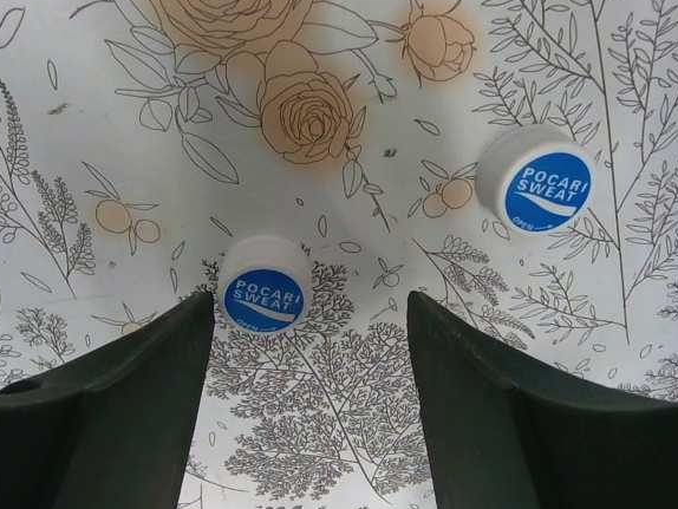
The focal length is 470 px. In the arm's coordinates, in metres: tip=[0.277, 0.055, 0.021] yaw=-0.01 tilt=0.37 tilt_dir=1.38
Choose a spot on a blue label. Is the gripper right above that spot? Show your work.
Blue label: at (551, 189)
Spot straight below the gripper: (309, 302)
Gap right in the picture ~ 0.068 m
Gap up in the picture ~ 0.040 m
Picture right, in the arm's axes = (cos(yaw), sin(yaw)) = (cos(-0.01), sin(-0.01)) = (1.000, -0.010)
Picture up, in the arm's axes = (-sin(yaw), cos(yaw)) = (0.010, 1.000)
Move = gap right * picture right + gap up * picture up = 0.068 * (1.000, -0.010) + 0.040 * (0.010, 1.000) = (0.068, 0.039) m
Goal = tip + move = (0.277, 0.055) + (0.068, 0.039) = (0.345, 0.094) m
Distance to move = sqrt(0.068**2 + 0.039**2) = 0.078 m
Lined up (within 0.02 m)? 0.078 >= 0.02, so no
